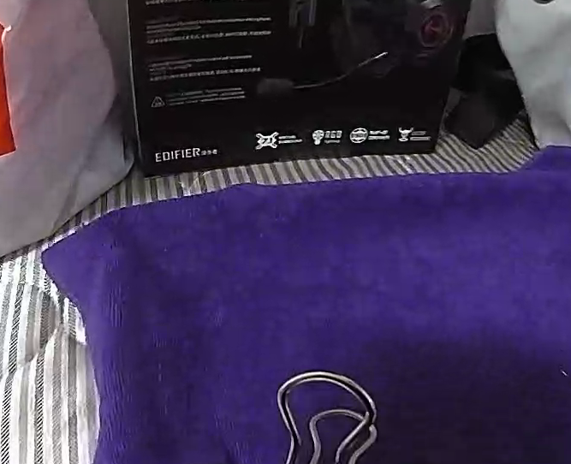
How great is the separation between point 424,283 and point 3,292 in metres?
0.223

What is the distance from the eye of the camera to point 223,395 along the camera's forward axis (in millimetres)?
203

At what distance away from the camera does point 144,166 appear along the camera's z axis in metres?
0.327

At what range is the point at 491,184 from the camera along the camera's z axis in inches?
11.35

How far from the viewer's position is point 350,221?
270 mm

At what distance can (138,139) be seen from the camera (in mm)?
333

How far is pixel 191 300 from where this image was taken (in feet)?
0.771

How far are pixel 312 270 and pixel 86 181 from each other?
144 millimetres

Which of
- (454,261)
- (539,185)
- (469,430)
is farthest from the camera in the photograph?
(539,185)

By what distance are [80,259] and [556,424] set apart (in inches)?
8.84

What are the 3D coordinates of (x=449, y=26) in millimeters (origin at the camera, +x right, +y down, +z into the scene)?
(103, -139, 314)

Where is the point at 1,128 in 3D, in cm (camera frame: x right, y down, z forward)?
(-12.4, -5.1, 20.7)

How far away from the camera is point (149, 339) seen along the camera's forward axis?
203 millimetres

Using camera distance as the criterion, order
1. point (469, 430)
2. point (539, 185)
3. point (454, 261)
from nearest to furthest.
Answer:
1. point (469, 430)
2. point (454, 261)
3. point (539, 185)

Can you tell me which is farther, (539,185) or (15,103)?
(539,185)

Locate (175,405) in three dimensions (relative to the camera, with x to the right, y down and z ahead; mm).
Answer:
(-43, 65, 190)

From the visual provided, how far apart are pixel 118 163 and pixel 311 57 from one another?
0.133m

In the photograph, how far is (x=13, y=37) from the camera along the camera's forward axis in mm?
178

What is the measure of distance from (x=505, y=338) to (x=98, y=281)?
0.190 metres

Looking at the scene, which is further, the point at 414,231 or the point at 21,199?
the point at 414,231

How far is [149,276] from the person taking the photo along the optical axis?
22.9 cm

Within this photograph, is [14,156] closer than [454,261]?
Yes

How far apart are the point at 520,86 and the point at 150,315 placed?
33.2cm
